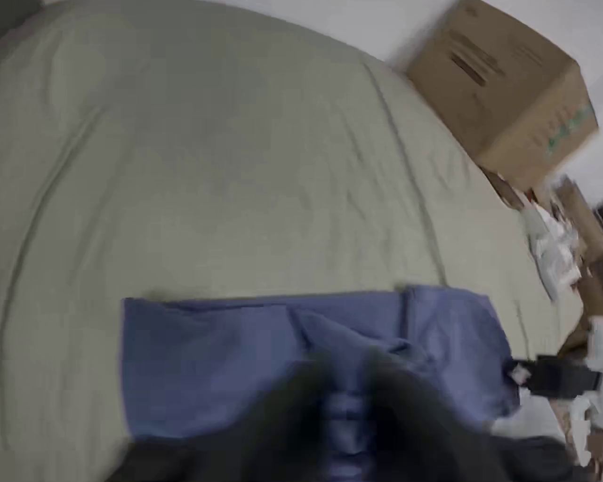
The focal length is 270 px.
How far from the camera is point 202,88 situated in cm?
34.3

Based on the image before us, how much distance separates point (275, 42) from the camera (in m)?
0.56

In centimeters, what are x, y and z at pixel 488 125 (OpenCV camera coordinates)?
(57.9, -37.4, 65.3)

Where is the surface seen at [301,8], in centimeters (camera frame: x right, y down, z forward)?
(-4.0, -82.1, 72.0)

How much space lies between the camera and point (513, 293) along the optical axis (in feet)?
1.33

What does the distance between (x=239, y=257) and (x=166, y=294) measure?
0.07 meters

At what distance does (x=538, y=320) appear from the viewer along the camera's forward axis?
406 millimetres

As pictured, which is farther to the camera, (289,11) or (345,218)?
(289,11)

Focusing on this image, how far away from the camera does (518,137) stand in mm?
616

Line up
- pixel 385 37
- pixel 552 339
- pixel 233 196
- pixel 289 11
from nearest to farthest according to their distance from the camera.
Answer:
pixel 233 196 < pixel 552 339 < pixel 289 11 < pixel 385 37

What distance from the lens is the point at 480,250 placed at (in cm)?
42.2

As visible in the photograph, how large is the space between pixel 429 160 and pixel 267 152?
0.38m

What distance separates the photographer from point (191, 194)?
0.25 metres

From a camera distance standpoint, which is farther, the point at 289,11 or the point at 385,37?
the point at 385,37

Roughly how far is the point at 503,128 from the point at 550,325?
23.30 inches

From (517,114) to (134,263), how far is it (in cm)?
93.9

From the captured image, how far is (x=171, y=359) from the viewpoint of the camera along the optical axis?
0.16 meters

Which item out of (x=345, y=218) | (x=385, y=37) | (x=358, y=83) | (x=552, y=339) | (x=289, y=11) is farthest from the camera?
(x=385, y=37)

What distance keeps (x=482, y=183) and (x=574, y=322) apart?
0.57 metres

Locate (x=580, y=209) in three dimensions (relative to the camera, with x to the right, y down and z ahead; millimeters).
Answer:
(1651, -196, 988)

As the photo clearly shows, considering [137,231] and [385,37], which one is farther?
[385,37]

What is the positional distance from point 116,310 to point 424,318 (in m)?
0.30

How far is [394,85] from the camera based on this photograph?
0.77 meters
